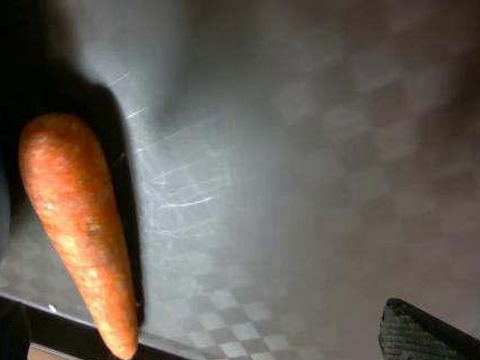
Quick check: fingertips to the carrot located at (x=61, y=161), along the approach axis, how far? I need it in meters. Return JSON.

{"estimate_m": 0.037}

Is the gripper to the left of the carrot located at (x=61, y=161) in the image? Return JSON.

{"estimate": false}

